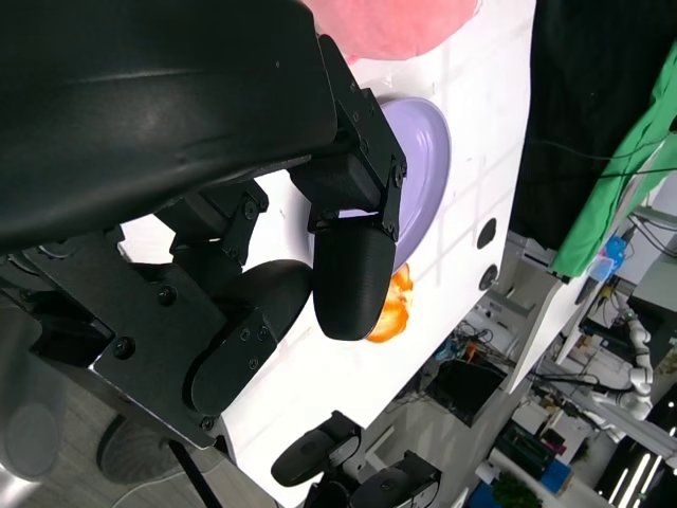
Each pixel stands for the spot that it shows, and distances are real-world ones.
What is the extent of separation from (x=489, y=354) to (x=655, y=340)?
2.940 ft

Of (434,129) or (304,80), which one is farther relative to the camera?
(434,129)

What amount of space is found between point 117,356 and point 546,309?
4.141ft

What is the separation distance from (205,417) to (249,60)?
73mm

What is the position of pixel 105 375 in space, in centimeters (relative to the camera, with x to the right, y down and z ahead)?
(-4.1, 2.1, 7.2)

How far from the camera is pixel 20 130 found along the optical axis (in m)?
0.051

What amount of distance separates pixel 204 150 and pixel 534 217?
1.065m

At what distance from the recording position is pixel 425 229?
0.493m

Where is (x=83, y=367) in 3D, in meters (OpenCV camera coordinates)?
(-0.044, 0.019, 0.070)

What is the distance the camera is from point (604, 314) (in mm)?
2572

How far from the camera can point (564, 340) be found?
2785mm

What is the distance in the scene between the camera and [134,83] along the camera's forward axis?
5.9cm

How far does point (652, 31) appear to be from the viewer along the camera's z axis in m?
0.673

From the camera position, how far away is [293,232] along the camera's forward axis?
0.354 m

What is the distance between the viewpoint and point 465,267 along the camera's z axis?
713 millimetres

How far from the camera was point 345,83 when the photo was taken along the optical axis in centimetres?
11.5

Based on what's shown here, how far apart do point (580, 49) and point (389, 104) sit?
0.595 metres

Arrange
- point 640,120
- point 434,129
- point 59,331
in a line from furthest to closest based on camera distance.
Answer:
point 640,120 → point 434,129 → point 59,331

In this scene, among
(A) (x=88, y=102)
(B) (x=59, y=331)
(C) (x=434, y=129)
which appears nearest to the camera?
(A) (x=88, y=102)

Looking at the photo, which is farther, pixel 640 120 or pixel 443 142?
pixel 640 120

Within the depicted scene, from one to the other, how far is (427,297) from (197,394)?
0.594 meters

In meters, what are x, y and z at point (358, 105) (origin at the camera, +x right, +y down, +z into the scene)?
(0.004, -0.042, 0.120)

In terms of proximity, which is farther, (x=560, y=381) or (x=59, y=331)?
(x=560, y=381)
